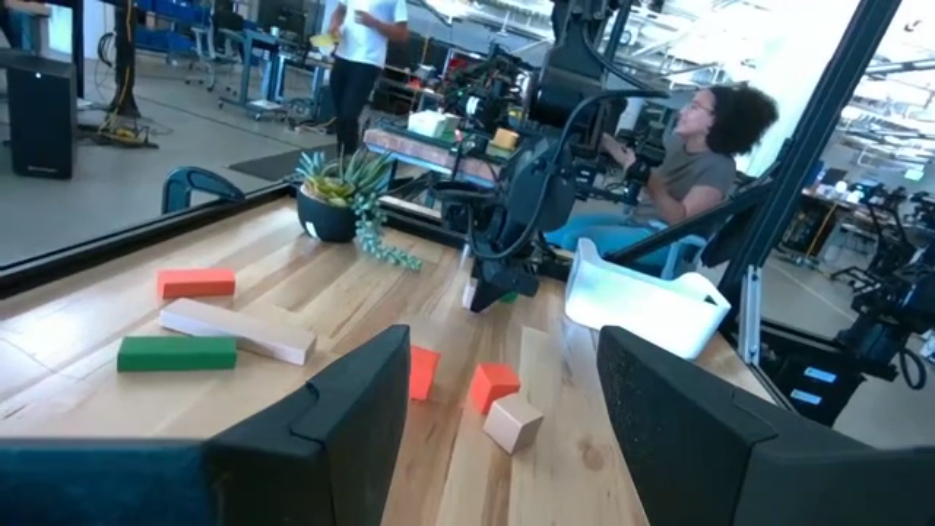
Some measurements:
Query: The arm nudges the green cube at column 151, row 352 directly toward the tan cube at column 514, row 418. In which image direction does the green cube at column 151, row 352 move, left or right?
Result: right
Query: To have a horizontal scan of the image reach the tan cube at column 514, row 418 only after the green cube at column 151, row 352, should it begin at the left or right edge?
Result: left
